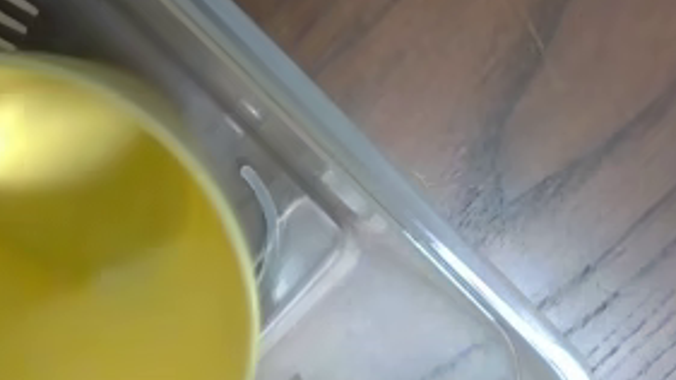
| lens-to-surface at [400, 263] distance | 8.4 inches |
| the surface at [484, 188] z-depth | 8.4 inches |
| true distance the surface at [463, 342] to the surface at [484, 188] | 1.7 inches |
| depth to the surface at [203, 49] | 7.5 inches |
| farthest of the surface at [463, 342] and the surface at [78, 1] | the surface at [463, 342] |
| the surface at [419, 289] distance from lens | 8.5 inches |
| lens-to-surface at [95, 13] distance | 7.2 inches |
